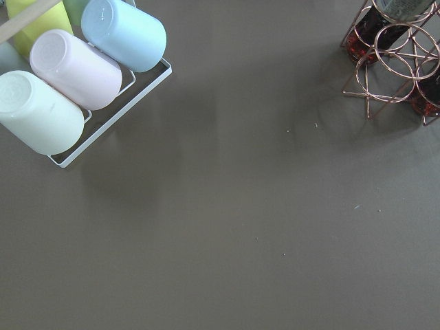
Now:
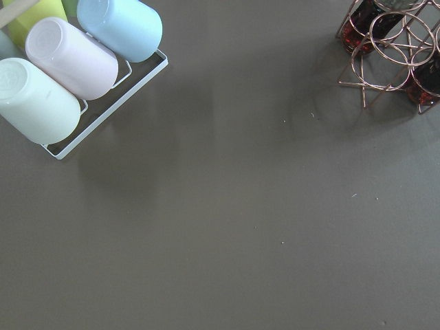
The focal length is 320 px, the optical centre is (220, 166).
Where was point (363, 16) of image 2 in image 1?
[368, 27]
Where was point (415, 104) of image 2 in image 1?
[420, 115]
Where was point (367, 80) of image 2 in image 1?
[371, 90]
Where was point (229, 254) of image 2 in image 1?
[230, 265]
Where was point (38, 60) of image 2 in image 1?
[42, 72]
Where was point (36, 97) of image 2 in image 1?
[40, 110]
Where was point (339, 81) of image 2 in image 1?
[344, 91]
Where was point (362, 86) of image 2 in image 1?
[366, 97]
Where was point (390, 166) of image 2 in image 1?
[394, 178]
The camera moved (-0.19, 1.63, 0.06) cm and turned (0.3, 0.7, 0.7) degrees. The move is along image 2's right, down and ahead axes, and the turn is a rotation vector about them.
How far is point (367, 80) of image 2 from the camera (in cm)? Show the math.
Same point in image 1: (371, 90)
Lens distortion: small
Corrected for the turn = (371, 90) rotated by (-0.3, -0.7, -0.7) degrees = (365, 90)
Parallax in y = 90 - 80 = 10 px
Pixels from centre = 90 - 166 = -76 px
Depth = (focal length * move down - pixels from centre * move ahead) / parallax = (320 * 1.63 - (-76) * 0.06) / 10 = (521.6 - (-4.56)) / 10 = 526.16 / 10 = 52.6 cm
